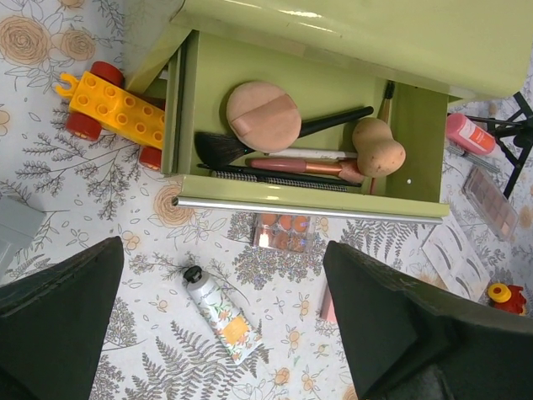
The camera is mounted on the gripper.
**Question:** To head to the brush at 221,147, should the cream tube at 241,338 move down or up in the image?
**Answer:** Up.

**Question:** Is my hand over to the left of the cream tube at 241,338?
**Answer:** Yep.

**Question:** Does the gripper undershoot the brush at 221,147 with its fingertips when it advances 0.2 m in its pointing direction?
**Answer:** Nope.

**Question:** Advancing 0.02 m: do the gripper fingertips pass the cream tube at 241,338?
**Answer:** Nope.

